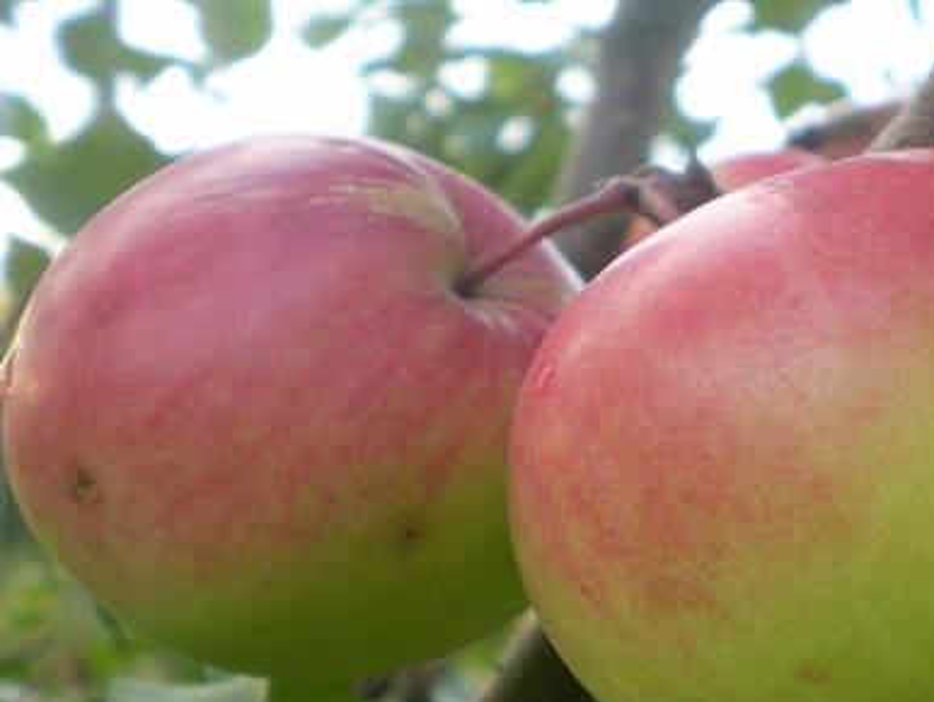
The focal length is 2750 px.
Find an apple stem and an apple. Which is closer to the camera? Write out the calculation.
Apple stem: pixel (603, 202), depth ≈ 30.1 cm
Apple: pixel (886, 478), depth ≈ 24.6 cm
Compare the depths: 24.6 < 30.1
Closer to the camera: apple
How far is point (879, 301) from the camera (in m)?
0.252
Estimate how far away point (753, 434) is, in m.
0.251
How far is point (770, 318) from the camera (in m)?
0.253
